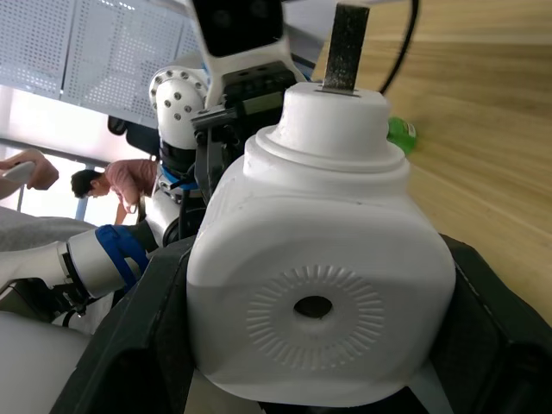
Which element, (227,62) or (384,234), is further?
(227,62)

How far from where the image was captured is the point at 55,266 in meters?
0.301

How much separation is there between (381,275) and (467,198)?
0.307 meters

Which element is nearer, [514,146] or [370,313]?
[370,313]

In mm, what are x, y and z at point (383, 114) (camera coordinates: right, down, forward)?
(21, -18, 66)

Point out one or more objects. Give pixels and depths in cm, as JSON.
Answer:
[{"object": "mosquito repellent heater", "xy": [320, 285], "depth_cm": 6.8}]

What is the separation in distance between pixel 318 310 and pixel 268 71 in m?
0.141

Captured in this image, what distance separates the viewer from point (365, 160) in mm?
67

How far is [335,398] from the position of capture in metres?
0.079

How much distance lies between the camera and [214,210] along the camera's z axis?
0.241 feet

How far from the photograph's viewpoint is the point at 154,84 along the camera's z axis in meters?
0.292

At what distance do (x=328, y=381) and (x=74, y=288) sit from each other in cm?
30.3

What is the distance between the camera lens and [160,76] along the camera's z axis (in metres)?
0.285

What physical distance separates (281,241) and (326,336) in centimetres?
2.8

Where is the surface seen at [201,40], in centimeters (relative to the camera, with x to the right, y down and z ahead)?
(-3.8, -8.4, 16.6)

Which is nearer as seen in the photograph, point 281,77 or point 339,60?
point 339,60

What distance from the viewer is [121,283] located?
323mm

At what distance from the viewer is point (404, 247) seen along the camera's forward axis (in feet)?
0.214
